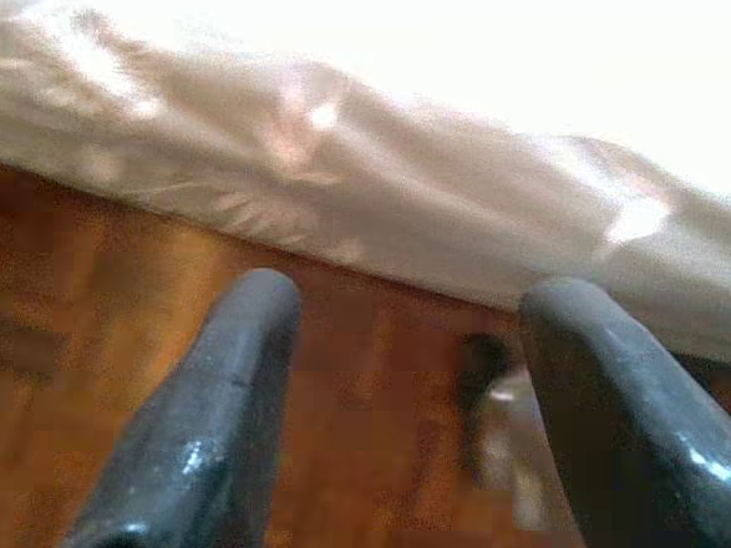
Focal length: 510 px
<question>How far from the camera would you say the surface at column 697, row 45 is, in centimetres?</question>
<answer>24cm.</answer>
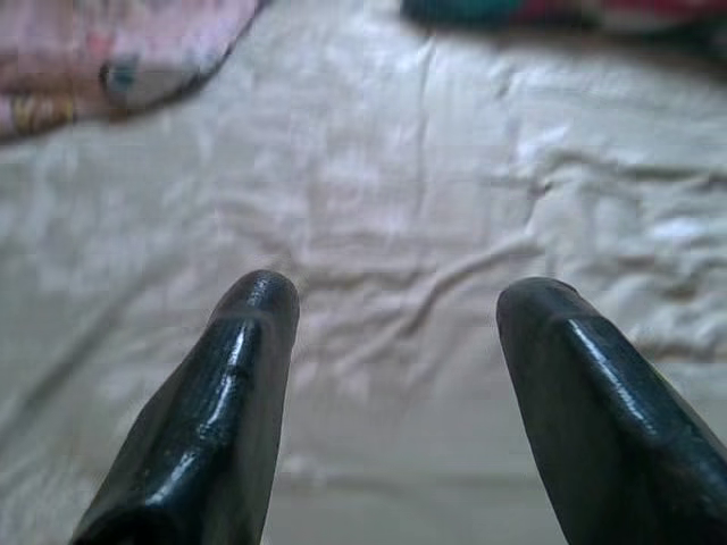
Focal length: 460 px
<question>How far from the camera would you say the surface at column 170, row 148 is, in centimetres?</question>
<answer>59cm.</answer>
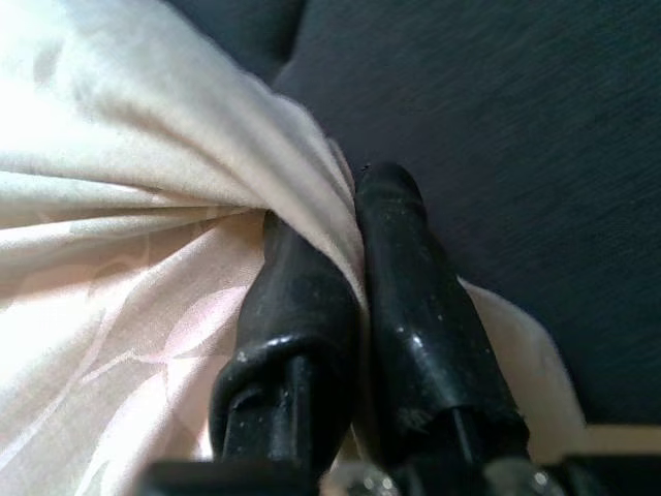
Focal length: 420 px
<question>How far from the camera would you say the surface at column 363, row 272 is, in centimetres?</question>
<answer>6cm.</answer>
